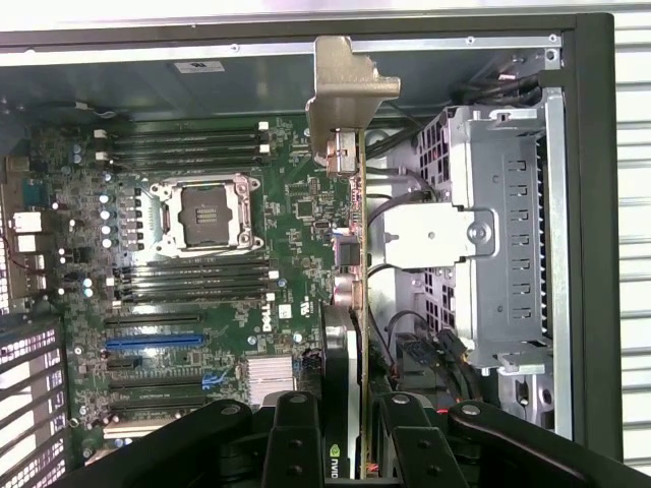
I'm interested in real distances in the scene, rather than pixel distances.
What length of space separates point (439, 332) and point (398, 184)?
0.157 meters

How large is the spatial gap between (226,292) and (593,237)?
11.62 inches

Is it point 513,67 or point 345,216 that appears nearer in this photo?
point 513,67

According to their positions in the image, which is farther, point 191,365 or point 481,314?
point 191,365

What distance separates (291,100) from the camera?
336 mm

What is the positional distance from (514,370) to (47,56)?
336 mm

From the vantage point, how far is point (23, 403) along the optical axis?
0.324 metres

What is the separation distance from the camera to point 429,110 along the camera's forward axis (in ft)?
1.232

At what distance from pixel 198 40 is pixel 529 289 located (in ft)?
0.948

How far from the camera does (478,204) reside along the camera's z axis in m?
0.306

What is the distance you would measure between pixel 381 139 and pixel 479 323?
198 millimetres

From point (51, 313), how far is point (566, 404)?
42.6 cm

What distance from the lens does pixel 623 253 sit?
395mm

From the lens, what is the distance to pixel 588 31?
0.237 meters

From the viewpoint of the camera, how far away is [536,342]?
311mm

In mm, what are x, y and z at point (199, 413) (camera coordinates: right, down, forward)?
(-30, 40, 97)

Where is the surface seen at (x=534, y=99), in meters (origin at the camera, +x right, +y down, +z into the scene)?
(0.140, -0.100, 0.265)

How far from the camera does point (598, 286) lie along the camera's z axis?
0.791ft

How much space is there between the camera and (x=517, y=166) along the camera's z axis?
0.306m

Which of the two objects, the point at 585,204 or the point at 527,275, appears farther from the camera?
the point at 527,275

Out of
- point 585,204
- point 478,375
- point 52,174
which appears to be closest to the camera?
point 585,204

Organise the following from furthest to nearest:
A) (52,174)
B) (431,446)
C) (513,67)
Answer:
(52,174) > (513,67) > (431,446)

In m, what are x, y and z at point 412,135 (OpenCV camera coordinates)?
(0.086, -0.111, 0.394)
